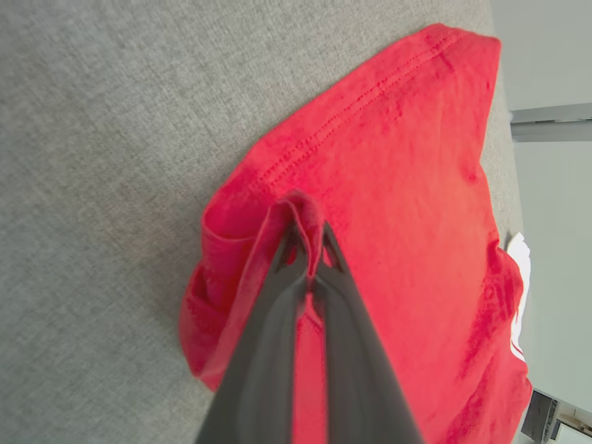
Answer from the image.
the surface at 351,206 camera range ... 15.3 cm
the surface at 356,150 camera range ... 14.7 cm
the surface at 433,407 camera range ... 24.4 cm
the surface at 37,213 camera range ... 8.7 cm
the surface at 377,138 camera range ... 15.2 cm
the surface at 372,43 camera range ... 14.8 cm
